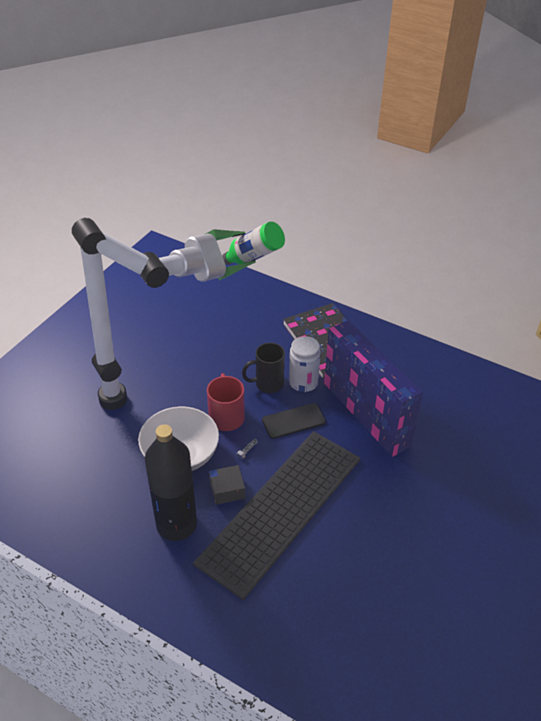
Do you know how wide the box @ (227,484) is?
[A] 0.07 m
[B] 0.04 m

A

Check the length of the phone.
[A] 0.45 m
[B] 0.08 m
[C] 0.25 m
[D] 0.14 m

D

